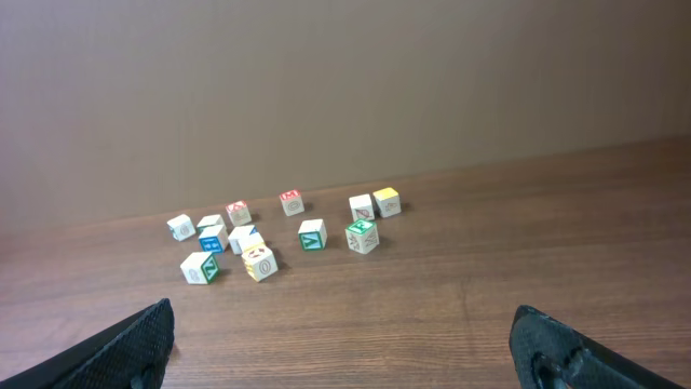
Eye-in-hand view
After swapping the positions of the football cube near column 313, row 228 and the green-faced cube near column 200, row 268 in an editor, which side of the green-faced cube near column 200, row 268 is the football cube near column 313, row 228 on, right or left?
Left.
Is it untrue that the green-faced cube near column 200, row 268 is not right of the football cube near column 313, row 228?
No.
